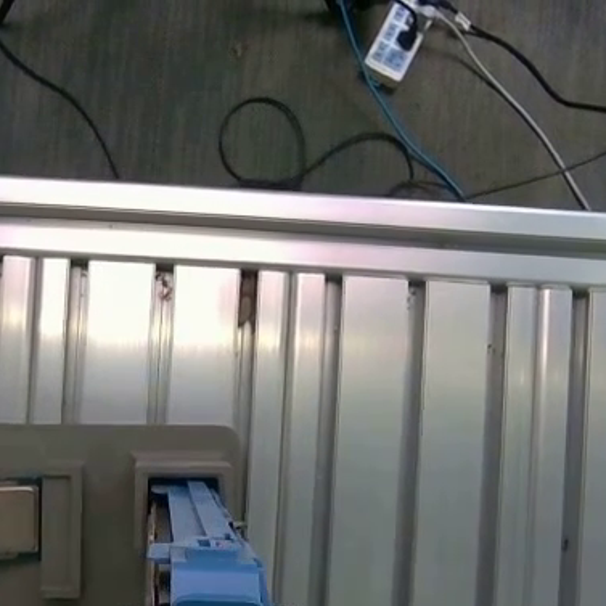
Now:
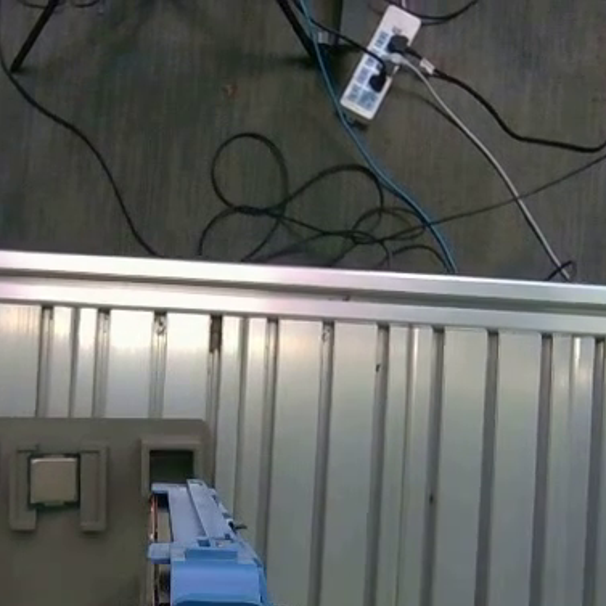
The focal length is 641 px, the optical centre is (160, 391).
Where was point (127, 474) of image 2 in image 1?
[114, 512]
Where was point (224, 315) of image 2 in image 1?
[261, 270]
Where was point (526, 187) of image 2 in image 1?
[573, 158]
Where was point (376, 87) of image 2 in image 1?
[406, 45]
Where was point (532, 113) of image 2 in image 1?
[582, 75]
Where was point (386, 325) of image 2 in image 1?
[502, 286]
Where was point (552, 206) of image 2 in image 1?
[603, 180]
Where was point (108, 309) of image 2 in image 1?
[85, 260]
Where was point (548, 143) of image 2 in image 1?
[600, 109]
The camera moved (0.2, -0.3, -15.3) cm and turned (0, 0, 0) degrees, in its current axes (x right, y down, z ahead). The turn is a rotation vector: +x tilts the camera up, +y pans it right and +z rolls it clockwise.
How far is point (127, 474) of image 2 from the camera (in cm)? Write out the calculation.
Same point in image 1: (114, 512)
Lens distortion: small
Without the rotation = (114, 512) rotated by (0, 0, 0) degrees = (114, 512)
Parallax in y = 512 - 474 = 38 px
Pixels from centre = 512 - 391 = 121 px
Depth = (focal length × move down - pixels from centre × move ahead) / parallax = (641 × (-0.3) - 121 × (-15.3)) / 38 = (-192.3 - (-1851.3)) / 38 = 1659 / 38 = 43.7 cm
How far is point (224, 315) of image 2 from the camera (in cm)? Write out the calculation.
Same point in image 1: (261, 270)
Lens distortion: small
Without the rotation = (261, 270) rotated by (0, 0, 0) degrees = (261, 270)
Parallax in y = 270 - 315 = -45 px
Pixels from centre = 270 - 391 = -121 px
Depth = (focal length × move down - pixels from centre × move ahead) / parallax = (641 × (-0.3) - (-121) × (-15.3)) / (-45) = (-192.3 - 1851.3) / (-45) = -2043.6 / (-45) = 45.4 cm
